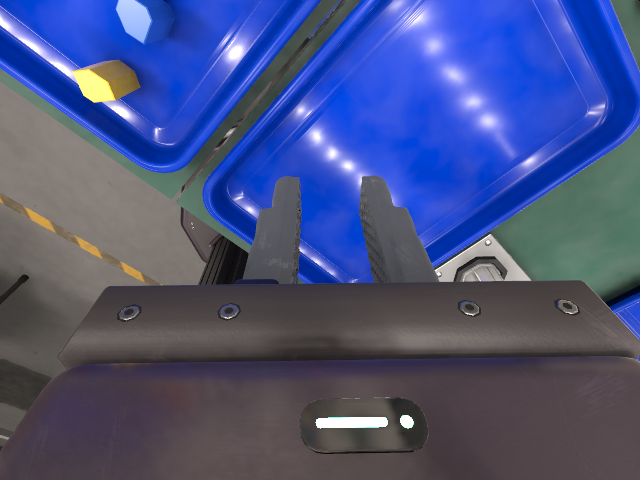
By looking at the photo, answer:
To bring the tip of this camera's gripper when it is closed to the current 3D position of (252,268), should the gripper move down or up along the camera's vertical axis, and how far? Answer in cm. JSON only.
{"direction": "down", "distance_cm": 3.0}

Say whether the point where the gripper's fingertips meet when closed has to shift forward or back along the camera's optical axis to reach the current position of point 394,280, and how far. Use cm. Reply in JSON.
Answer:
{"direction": "back", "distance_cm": 6.4}

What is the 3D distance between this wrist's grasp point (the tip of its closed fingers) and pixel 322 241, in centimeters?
17.2

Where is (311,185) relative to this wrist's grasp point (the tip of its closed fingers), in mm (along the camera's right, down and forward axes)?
(-12, -26, 136)

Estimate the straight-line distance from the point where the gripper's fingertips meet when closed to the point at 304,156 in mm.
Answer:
131

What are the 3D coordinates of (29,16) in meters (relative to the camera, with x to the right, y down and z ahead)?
(-0.190, -0.146, 0.224)

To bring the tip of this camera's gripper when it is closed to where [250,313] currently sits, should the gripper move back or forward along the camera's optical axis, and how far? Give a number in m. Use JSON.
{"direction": "back", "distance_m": 0.091}

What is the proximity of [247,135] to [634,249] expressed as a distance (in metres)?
0.394

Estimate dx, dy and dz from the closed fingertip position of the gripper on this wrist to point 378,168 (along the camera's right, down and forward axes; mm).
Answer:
(45, -39, 127)

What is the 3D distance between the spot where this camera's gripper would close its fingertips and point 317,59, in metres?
0.115

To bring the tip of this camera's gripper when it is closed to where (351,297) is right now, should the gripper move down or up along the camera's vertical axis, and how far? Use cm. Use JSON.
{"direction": "down", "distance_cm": 3.4}

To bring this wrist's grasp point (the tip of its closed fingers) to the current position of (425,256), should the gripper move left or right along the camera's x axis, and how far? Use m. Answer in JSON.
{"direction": "right", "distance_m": 0.028}

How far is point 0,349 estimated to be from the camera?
1666 mm

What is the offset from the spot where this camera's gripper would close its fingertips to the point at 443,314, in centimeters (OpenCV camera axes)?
(2.1, 3.7, -9.2)

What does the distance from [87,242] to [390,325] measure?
1531 mm

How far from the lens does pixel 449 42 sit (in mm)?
237

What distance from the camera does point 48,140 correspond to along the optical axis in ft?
3.540

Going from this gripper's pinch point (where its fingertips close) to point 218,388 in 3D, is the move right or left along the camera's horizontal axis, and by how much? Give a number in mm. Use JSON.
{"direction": "left", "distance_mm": 22}

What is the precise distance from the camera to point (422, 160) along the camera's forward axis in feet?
0.939

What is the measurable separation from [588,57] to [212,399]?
1.049 feet
